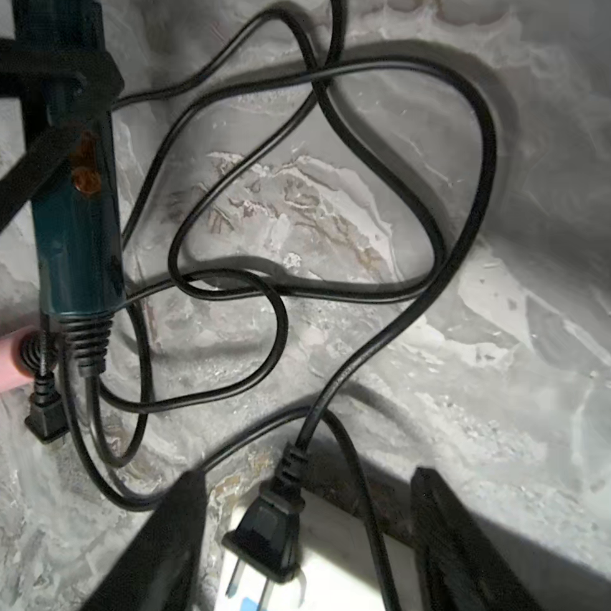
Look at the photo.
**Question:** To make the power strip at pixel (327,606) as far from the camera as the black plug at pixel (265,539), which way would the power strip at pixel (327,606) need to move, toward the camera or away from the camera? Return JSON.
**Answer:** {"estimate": "toward the camera"}

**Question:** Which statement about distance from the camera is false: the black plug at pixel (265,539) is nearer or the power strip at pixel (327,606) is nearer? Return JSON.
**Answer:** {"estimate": "the power strip is nearer"}

